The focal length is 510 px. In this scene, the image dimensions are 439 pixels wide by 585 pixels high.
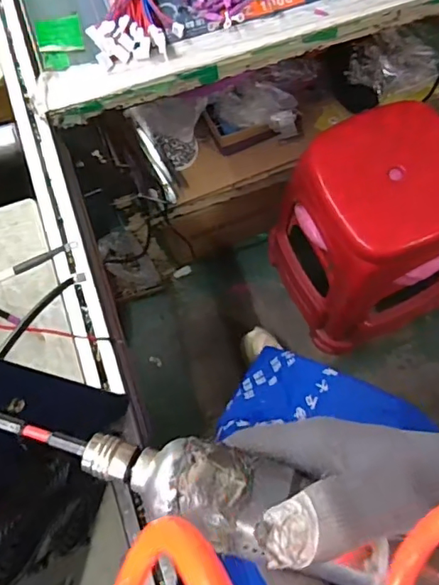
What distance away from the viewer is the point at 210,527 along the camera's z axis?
0.219 m

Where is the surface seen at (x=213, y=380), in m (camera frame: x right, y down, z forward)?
(-0.011, 0.228, 1.356)

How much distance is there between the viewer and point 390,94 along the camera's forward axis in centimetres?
106.0

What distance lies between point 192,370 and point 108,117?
2.160ft

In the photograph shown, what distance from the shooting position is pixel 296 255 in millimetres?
1139

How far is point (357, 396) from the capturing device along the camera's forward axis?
0.584 meters

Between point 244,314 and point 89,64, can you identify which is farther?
point 244,314

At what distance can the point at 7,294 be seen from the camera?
2.191ft

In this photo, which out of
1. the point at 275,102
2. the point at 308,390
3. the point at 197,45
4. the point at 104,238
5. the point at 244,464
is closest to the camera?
the point at 244,464

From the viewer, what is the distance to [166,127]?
3.460 feet

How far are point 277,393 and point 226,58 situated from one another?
1.541 ft

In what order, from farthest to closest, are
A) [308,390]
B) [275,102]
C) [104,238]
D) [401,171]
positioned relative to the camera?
[104,238]
[275,102]
[401,171]
[308,390]

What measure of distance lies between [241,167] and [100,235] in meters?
0.454

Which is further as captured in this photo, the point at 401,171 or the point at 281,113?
the point at 281,113

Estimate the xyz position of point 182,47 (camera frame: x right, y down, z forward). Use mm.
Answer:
(-52, -348, 708)

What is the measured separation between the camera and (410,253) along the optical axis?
85.9cm

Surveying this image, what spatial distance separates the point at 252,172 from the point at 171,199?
18.7 cm

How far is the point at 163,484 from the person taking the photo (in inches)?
8.86

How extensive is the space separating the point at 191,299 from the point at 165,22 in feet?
2.563

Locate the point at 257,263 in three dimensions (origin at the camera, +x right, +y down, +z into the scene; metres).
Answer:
(0.106, -0.079, 1.364)

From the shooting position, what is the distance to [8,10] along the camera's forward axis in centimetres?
77.7

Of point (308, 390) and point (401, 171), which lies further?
point (401, 171)

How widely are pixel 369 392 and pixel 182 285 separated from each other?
0.855 m
